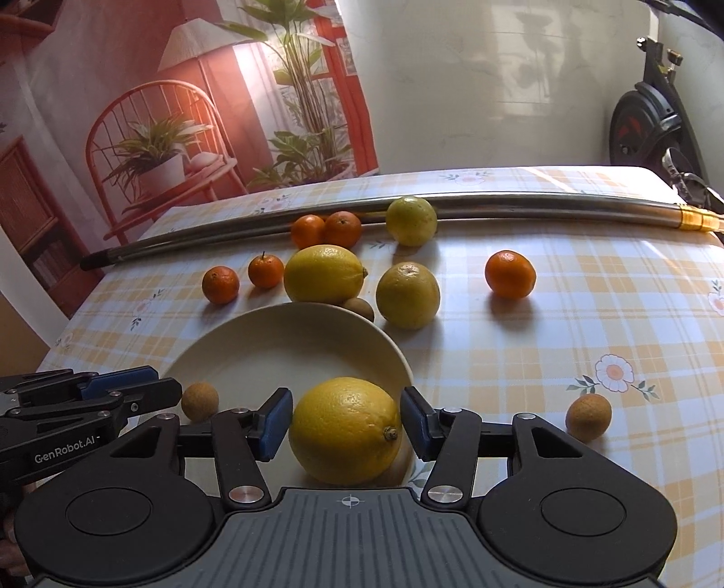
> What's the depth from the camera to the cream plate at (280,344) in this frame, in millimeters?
258 millimeters.
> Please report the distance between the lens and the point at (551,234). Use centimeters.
28.1 centimeters.
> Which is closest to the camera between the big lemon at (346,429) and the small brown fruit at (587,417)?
The big lemon.
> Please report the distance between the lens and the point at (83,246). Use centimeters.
76.9 centimeters.
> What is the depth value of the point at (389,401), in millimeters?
134 millimeters.
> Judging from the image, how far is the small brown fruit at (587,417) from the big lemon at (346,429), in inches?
5.2 inches.
